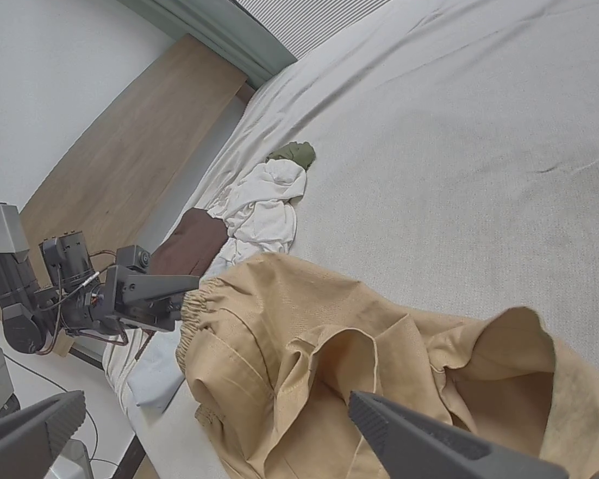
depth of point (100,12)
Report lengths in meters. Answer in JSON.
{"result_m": 0.913}

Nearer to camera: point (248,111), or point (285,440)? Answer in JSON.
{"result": "point (285,440)"}

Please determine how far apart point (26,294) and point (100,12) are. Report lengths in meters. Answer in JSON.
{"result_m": 1.495}

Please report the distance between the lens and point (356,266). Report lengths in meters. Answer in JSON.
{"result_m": 0.333}

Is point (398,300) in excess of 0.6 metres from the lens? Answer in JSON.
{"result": false}

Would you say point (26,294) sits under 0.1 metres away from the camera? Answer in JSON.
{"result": false}

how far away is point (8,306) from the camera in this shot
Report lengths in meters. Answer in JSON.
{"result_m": 0.202}

